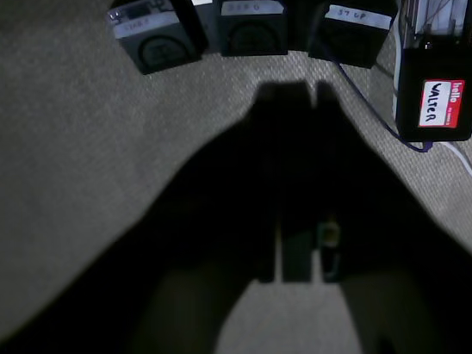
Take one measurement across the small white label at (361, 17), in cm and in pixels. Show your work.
Actual span: about 8.1 cm
Edges: (327, 10), (390, 23)
Apparent span = sqrt((390 - 327)^2 + (23 - 10)^2) = 64 px
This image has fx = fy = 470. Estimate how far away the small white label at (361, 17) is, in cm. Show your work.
Depth = focal length * actual span / apparent span = 470 * 8.1 / 64 = 59.5 cm
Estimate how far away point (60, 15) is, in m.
0.628
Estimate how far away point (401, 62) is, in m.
0.603
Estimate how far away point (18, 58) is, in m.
0.668
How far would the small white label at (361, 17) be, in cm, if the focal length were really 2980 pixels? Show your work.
Depth = focal length * actual span / apparent span = 2980 * 8.1 / 64 = 377.2 cm
